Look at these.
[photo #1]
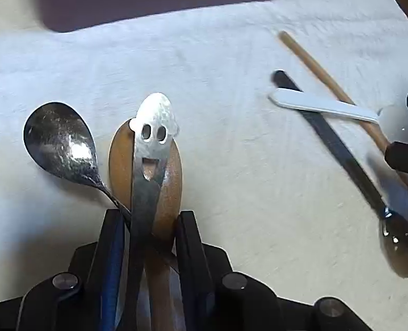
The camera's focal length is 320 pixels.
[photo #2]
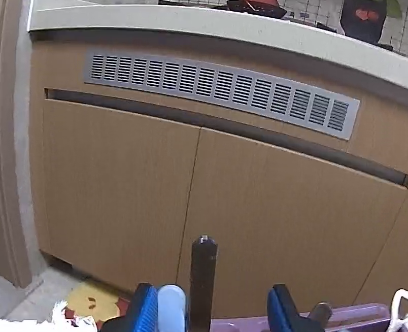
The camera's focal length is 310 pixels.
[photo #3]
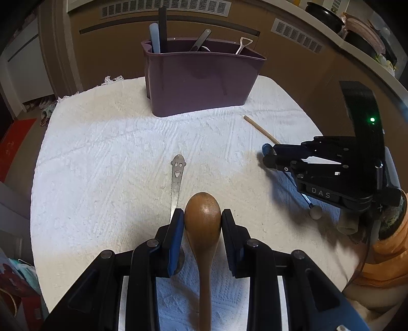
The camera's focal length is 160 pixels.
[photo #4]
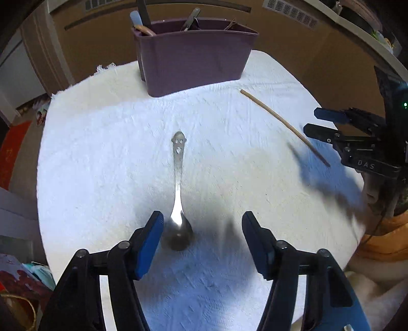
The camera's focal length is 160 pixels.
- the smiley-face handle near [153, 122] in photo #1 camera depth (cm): 12.1
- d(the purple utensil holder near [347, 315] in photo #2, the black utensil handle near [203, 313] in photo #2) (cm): 11.1
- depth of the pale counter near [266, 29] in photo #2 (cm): 52.4
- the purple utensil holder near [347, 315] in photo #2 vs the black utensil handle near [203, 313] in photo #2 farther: purple utensil holder
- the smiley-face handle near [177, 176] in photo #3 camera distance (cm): 18.3
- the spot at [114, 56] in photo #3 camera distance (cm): 54.4
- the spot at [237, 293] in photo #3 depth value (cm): 12.6
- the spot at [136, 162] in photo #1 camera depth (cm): 12.0
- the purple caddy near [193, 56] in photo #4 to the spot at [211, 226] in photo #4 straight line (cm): 21.9
